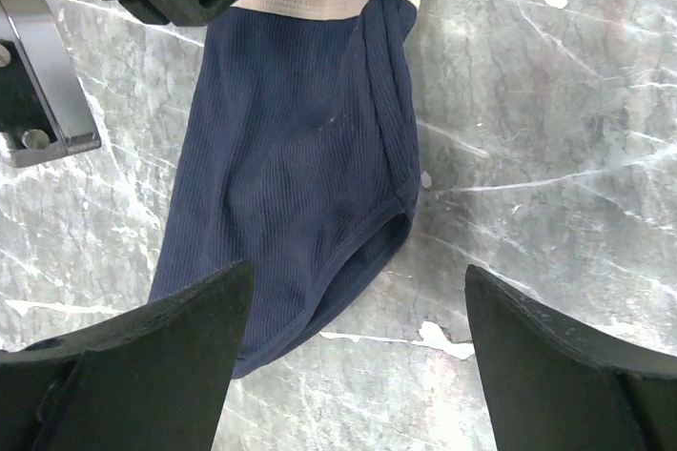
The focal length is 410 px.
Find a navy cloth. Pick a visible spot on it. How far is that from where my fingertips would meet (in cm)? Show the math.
Where the fingertips would meet: pixel (356, 273), depth ≈ 14.9 cm
Navy cloth: pixel (295, 200), depth ≈ 22.3 cm
Ahead = object depth - fingertip depth = 22.3 - 14.9 = 7.4 cm
Right of the fingertips ≈ -3.6 cm
Down from the fingertips ≈ -3.0 cm
Straight-line distance = sqrt(ahead^2 + right^2 + down^2) = sqrt(7.4^2 + (-3.6)^2 + (-3.0)^2) = 8.8 cm
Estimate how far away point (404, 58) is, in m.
0.20
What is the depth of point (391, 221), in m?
0.21
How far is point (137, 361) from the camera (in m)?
0.08
